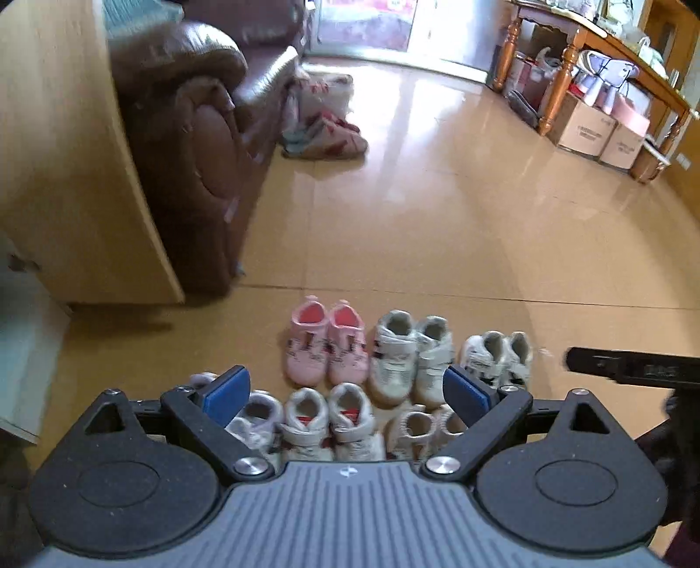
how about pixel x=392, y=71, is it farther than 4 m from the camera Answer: No.
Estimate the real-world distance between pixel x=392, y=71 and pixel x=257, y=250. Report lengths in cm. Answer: I get 171.3 cm.
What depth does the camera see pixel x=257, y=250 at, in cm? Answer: Maybe 68.3 cm.
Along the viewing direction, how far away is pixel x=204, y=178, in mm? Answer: It's about 405 mm away.
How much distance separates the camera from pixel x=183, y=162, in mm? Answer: Somewhere near 346 mm.
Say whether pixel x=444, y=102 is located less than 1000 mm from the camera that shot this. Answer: No.
